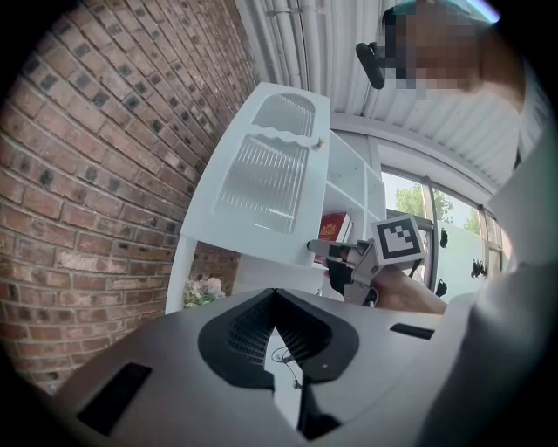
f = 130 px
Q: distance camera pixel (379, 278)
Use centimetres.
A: 14.1 cm.
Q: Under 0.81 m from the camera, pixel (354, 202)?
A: Yes.
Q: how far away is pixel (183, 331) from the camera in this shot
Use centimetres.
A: 4.4 cm.
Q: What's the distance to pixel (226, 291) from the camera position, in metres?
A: 0.944 m.
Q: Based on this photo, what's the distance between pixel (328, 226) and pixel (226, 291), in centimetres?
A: 89.9 cm.
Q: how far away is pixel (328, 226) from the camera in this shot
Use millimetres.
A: 660 mm.
